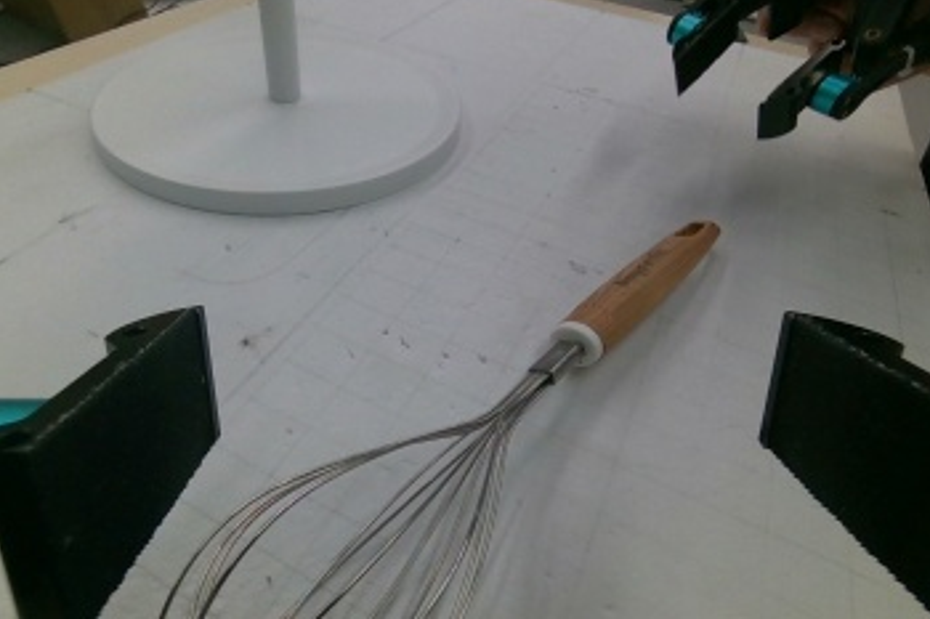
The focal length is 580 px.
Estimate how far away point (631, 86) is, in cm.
42.2
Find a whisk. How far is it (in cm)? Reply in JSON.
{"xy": [405, 572], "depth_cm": 15.9}
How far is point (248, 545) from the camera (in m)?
0.161
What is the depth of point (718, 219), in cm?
30.4
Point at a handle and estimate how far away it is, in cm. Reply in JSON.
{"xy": [612, 309], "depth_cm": 21.1}
